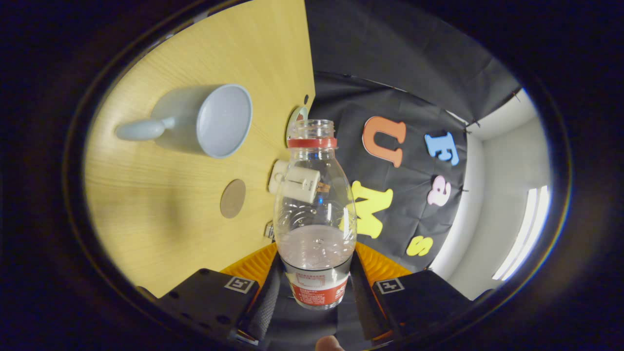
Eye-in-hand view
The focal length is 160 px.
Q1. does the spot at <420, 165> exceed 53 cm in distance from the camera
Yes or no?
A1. Yes.

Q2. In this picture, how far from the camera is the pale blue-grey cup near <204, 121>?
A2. 9.2 cm.

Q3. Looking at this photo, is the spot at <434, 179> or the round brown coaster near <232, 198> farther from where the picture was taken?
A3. The spot at <434, 179>.

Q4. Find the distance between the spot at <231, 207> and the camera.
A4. 38.6 cm.

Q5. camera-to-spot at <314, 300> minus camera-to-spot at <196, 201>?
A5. -14.4 cm.

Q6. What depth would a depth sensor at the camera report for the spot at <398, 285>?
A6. 6.1 cm.

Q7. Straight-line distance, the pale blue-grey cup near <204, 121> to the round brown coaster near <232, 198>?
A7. 34.0 cm.

